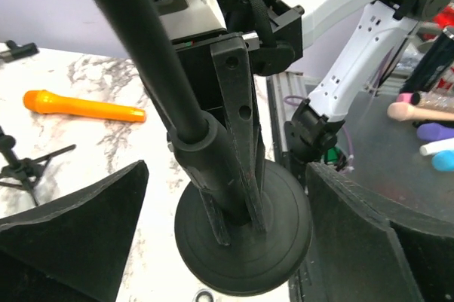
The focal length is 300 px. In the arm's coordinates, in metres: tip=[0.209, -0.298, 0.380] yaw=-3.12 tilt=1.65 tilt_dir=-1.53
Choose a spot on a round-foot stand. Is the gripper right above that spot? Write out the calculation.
Round-foot stand: pixel (248, 267)
Where the gripper would land: (222, 204)
Gap right in the image ≈ 0.025 m
Gap up in the image ≈ -0.013 m
Image right, in the arm's axes = (cos(yaw), sin(yaw)) = (cos(-3.12), sin(-3.12)) = (-1.000, -0.022)
Image up, in the arm's axes = (-sin(yaw), cos(yaw)) = (0.022, -1.000)
Move = gap right · image right + gap up · image up = 0.025 · (-1.000, -0.022) + (-0.013) · (0.022, -1.000) = (-0.025, 0.012) m
Target = tip + move = (0.209, -0.298) + (-0.025, 0.012) = (0.184, -0.286) m
Distance to move = √((-0.025)² + 0.012²) = 0.028 m
Lined up (within 0.02 m)? 0.028 ≥ 0.02, so no
